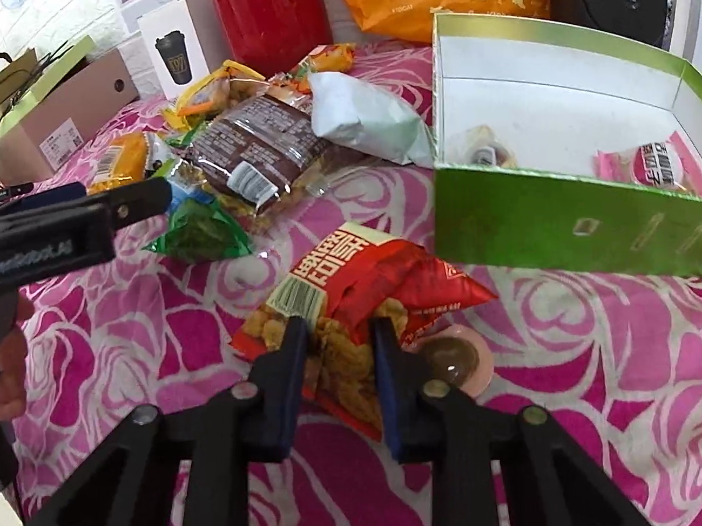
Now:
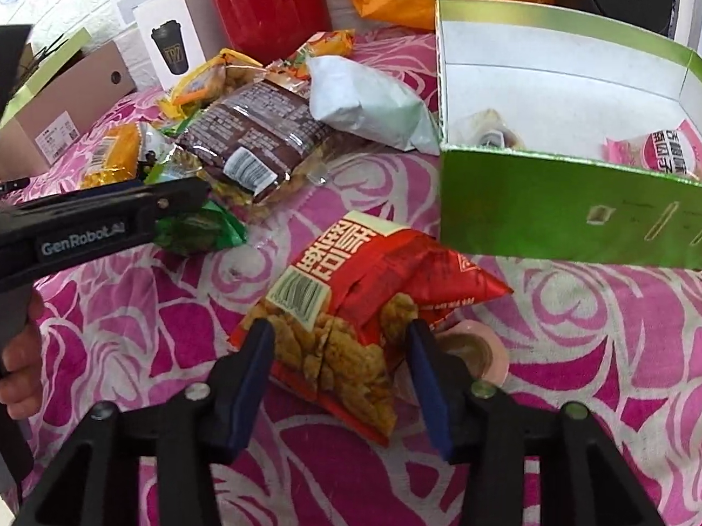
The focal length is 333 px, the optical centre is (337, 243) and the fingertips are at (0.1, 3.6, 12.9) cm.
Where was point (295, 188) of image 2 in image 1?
[295, 199]
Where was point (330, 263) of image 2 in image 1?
[325, 269]
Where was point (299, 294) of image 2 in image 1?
[300, 300]
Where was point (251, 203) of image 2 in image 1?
[254, 214]
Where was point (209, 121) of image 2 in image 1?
[213, 136]
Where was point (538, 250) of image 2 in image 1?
[528, 260]
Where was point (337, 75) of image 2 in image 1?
[338, 92]
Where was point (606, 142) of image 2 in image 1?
[597, 154]
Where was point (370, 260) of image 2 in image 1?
[363, 267]
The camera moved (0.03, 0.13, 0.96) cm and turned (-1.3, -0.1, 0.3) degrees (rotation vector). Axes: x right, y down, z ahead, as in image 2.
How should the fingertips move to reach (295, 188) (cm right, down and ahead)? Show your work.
Match in image 1: (295, 199)
Lens distortion: small
Corrected for the turn = (295, 199) rotated by (1.3, 0.1, -0.3) degrees = (295, 192)
Parallax in y = 192 - 188 = 4 px, too small to triangulate
Depth by eye ~ 19.3 cm
Right of the camera = (x - centre x) * depth / focal length = (295 - 337) * 19.3 / 333 = -2.4 cm
Down from the camera = (y - centre y) * depth / focal length = (188 - 243) * 19.3 / 333 = -3.2 cm
From the fingertips = (right, down, depth) - fingertips = (-2.4, -3.2, 19.3) - (0.1, 3.6, 12.9) = (-2.5, -6.8, 6.4) cm
Between the fingers? no
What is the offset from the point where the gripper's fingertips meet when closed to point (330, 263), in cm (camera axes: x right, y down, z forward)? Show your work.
Match in image 1: (325, 269)
Lens distortion: small
Corrected for the turn = (325, 269) rotated by (1.3, 0.1, -0.3) degrees = (326, 261)
Parallax in x = 326 - 330 = -4 px, too small to triangulate
Depth by eye ~ 12.0 cm
Right of the camera = (x - centre x) * depth / focal length = (330 - 337) * 12.0 / 333 = -0.3 cm
Down from the camera = (y - centre y) * depth / focal length = (263 - 243) * 12.0 / 333 = 0.7 cm
From the fingertips = (right, down, depth) - fingertips = (-0.3, 0.7, 12.0) - (0.1, 3.6, 12.9) = (-0.4, -2.9, -0.9) cm
Between the fingers? no
